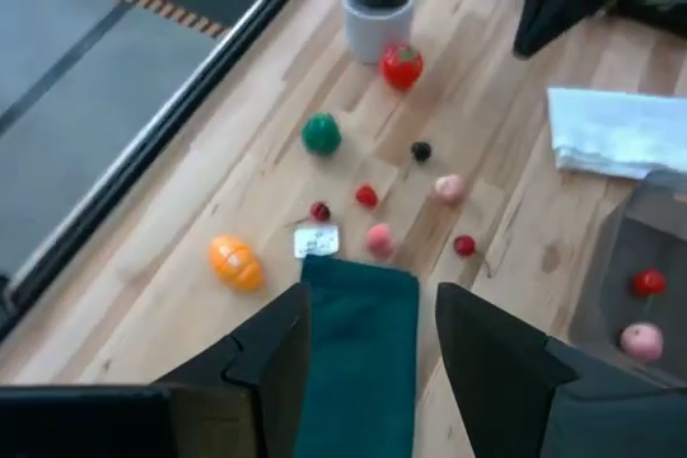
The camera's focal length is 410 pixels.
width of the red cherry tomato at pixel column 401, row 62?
A gripper closing on the red cherry tomato at pixel column 401, row 62 needs an opening of about 2.0 inches.

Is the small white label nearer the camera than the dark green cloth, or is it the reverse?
From the camera's viewpoint, the closer of the small white label and the dark green cloth is the dark green cloth.

